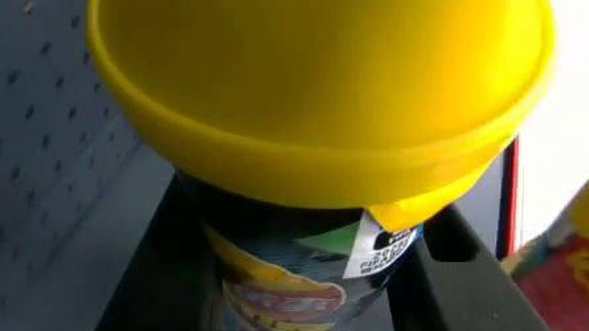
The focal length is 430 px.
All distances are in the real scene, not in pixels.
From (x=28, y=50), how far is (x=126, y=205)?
5.34 inches

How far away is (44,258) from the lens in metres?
0.275

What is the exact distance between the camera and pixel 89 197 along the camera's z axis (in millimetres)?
304

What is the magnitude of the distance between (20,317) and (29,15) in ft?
0.611

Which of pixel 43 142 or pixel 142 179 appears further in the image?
pixel 142 179

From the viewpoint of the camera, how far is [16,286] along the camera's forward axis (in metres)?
0.259

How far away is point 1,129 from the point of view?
0.701 feet

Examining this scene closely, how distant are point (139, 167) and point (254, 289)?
27.9 centimetres

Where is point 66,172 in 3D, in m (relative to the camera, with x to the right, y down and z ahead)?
(-0.150, 0.005, 0.274)

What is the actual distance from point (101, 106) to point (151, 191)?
0.075 m

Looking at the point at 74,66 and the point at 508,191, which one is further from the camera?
the point at 508,191

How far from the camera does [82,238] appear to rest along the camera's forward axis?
0.970 ft

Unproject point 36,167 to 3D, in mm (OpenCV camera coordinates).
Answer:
(-154, 1, 246)

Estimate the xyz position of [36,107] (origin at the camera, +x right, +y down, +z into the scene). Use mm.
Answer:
(-147, -33, 233)

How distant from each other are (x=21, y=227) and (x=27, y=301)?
0.181 ft

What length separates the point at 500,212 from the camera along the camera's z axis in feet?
1.101

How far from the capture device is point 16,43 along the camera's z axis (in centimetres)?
20.7

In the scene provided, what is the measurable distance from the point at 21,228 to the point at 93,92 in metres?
0.096

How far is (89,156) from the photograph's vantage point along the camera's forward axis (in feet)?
0.957

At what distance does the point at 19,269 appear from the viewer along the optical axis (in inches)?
10.09
